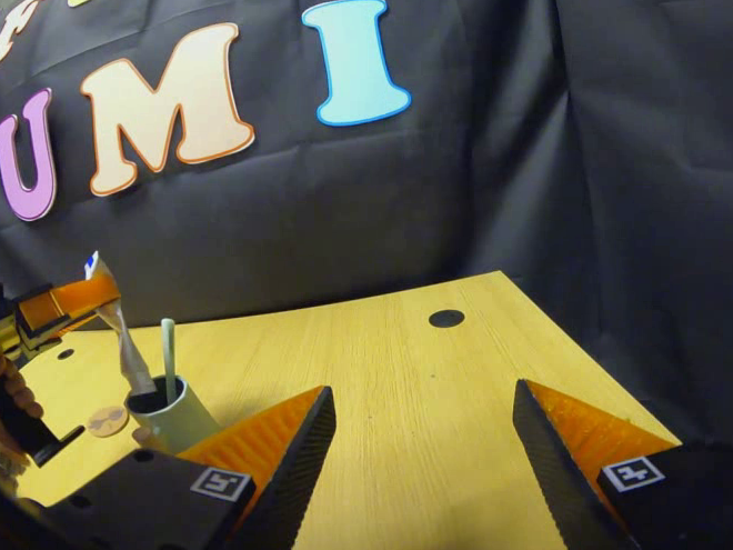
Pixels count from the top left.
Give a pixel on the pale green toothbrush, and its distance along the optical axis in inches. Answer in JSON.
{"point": [168, 359], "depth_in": 12.9}
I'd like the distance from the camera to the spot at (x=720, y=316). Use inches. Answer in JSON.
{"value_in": 13.8}
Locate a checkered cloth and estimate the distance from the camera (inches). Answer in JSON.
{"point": null, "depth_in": null}
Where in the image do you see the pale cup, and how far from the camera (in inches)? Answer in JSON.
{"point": [174, 416], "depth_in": 10.8}
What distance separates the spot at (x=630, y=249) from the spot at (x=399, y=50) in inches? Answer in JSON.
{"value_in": 23.9}
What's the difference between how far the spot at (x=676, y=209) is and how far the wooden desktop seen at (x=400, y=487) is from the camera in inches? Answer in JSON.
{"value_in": 5.9}
